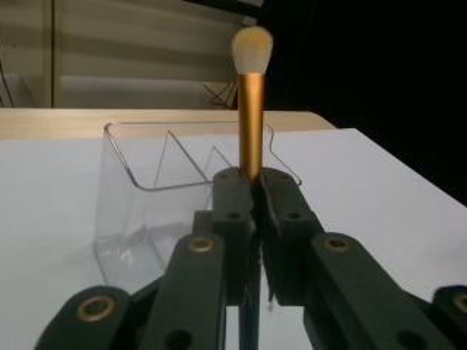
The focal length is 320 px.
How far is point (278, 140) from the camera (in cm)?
47.8
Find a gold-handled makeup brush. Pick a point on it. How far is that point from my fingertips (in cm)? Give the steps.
Where the fingertips would meet: at (247, 196), depth: about 11.4 cm
Gold-handled makeup brush: at (251, 45), depth: about 8.5 cm
Forward = object depth - fingertip depth = 8.5 - 11.4 = -2.9 cm
Right of the fingertips: about -0.1 cm
Down from the fingertips: about -4.2 cm
Distance = sqrt(forward^2 + right^2 + down^2) = sqrt((-2.9)^2 + (-0.1)^2 + (-4.2)^2) = 5.1 cm
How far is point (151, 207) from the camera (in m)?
0.157
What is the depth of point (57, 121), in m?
0.380
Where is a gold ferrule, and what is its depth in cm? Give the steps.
Pixel: (251, 80)
Opposite edges: (251, 73), (251, 183)
Size in the image = 183 - 73 = 110 px
Physical size: about 3.1 cm
Distance from the camera = focal length * physical size / size in the image = 320 * 3.1 / 110 = 9.0 cm
